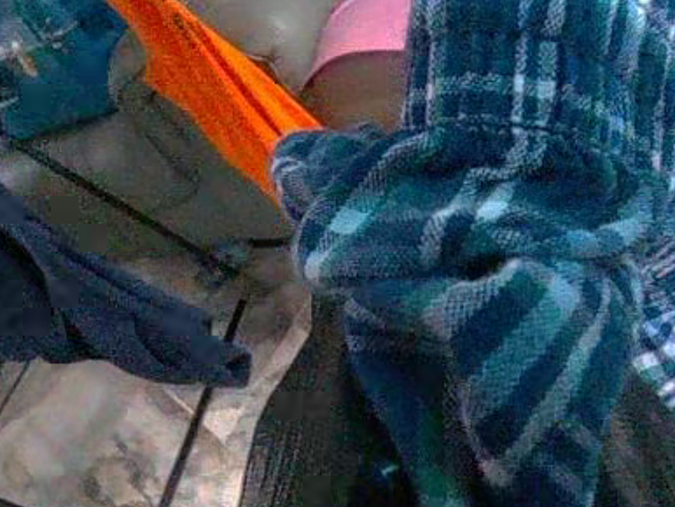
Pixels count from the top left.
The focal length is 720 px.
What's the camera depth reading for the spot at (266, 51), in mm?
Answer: 979 mm
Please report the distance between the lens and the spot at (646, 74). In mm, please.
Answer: 75 mm
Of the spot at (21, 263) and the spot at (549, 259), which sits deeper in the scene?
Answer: the spot at (21, 263)
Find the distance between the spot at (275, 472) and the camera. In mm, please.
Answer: 66 mm
